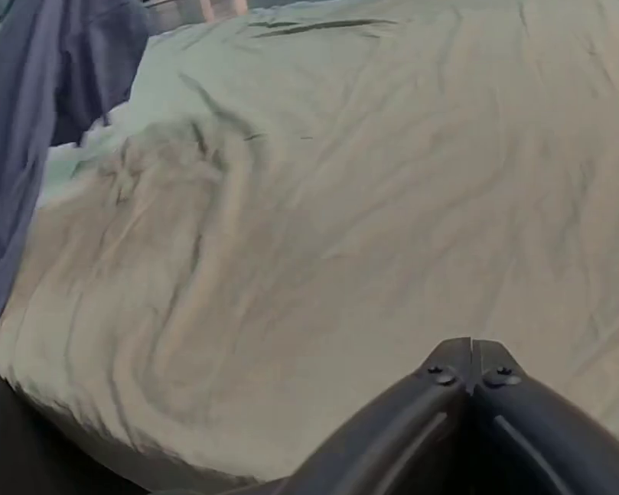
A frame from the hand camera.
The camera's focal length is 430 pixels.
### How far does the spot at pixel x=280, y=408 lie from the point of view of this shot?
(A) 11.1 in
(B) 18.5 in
(A) 11.1 in

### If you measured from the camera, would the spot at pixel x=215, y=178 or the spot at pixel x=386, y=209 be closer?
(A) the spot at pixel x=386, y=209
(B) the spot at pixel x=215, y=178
(A) the spot at pixel x=386, y=209

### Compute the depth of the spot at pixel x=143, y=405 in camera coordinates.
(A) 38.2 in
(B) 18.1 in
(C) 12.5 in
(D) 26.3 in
(C) 12.5 in

